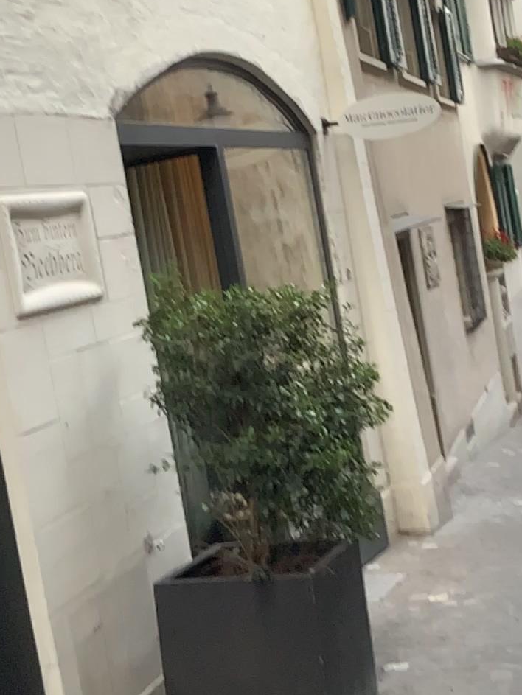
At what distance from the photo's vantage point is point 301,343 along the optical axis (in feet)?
13.5

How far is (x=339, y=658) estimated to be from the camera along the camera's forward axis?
420 centimetres

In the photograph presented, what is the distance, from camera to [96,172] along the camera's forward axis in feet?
14.8

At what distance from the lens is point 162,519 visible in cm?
472

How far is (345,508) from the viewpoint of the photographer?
4.08 metres

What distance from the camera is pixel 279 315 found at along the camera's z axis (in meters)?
4.08

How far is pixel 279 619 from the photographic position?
4.09 meters

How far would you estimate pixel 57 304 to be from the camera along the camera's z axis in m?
4.16

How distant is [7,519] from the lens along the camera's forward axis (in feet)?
12.3
